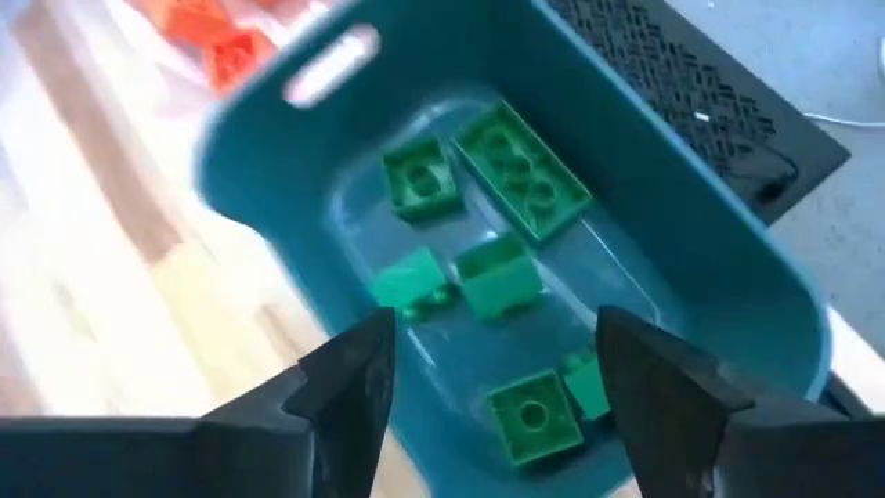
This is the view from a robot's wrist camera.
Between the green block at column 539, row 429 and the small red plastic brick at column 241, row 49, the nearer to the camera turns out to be the green block.
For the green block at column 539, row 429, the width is 3.2 centimeters.
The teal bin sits 19.0 centimeters from the camera.
